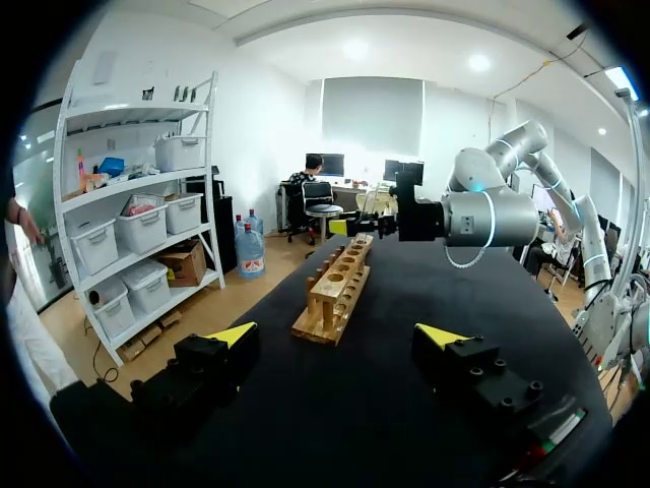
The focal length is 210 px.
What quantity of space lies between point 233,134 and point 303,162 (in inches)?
58.20

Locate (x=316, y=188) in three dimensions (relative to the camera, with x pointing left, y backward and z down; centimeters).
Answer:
(19.1, -212.7, -61.1)

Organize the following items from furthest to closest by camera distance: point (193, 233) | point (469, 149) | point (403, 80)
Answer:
point (403, 80) > point (193, 233) > point (469, 149)

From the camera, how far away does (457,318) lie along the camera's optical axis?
1.066 ft

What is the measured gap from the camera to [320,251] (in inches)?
23.10

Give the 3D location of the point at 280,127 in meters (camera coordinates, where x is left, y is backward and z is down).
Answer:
(0.738, -2.521, -1.644)

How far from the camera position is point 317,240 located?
2725 millimetres

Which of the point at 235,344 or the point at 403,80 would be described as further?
the point at 403,80

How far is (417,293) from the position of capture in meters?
0.408

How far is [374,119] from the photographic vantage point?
8.226 ft

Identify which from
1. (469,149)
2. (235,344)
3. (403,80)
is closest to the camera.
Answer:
(235,344)

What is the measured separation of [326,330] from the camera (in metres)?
0.284

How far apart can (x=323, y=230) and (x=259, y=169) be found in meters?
1.183

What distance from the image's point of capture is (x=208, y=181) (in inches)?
51.61

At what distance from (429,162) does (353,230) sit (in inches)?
104.20

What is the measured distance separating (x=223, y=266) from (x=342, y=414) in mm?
1965

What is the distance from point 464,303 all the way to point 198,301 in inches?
69.23

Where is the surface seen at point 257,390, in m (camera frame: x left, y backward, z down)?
(0.088, -0.192, 0.161)

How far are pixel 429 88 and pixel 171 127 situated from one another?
297.4cm

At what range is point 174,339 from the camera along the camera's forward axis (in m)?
1.021

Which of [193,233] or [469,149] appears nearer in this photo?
[469,149]

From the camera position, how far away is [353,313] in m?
0.343

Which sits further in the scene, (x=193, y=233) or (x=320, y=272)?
(x=193, y=233)
